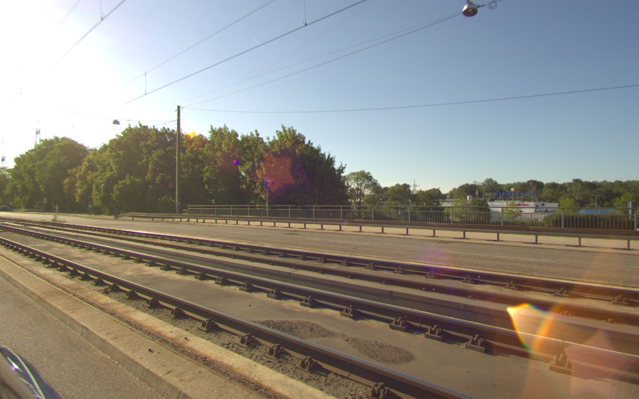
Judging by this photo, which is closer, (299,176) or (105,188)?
(299,176)

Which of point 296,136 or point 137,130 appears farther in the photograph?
point 137,130

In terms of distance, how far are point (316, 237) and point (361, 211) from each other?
7.04m

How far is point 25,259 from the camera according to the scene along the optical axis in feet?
29.9

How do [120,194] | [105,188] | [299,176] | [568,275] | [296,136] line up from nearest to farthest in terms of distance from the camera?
[568,275]
[299,176]
[296,136]
[120,194]
[105,188]

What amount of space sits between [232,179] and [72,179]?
4717 cm

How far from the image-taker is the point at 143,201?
4474 centimetres

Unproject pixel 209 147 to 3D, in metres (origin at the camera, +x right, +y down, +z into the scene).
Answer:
(-11.62, -5.30, 36.65)

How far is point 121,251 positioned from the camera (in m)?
9.33

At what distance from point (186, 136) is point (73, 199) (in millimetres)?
34610

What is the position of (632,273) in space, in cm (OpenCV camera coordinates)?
(675, 155, 780)

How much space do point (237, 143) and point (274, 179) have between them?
30.4 feet

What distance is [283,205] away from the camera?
30592mm

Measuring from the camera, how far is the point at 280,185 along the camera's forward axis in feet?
98.0

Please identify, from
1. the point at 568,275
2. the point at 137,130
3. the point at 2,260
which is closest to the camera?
the point at 568,275

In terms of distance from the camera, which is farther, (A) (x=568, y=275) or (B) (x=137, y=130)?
(B) (x=137, y=130)

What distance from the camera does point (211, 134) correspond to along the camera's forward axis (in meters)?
43.5

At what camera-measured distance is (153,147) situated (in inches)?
1782

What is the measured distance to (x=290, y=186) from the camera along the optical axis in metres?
29.9

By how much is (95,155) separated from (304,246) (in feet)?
224

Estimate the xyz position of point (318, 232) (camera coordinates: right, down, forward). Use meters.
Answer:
(-0.04, 1.80, 19.40)

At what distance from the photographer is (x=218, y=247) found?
11755 millimetres

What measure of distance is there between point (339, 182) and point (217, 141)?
16.2 m
